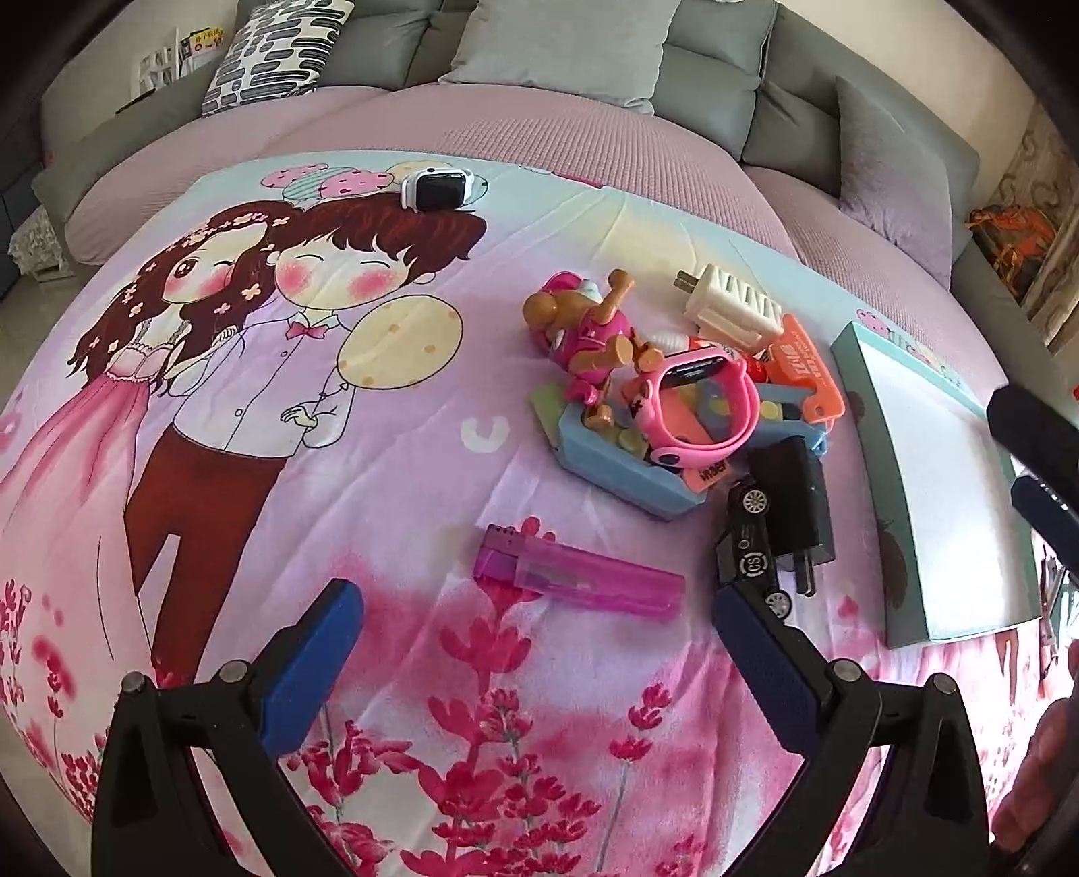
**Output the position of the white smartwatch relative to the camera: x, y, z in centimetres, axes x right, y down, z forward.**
[-7.1, -19.5, 24.0]

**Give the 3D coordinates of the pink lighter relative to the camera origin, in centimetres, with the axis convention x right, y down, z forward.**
[1.5, 3.8, 14.3]

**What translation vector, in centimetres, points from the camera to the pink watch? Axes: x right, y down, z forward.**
[7.5, -3.2, 18.8]

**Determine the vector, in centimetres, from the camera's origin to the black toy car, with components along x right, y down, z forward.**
[8.1, 3.2, 14.3]

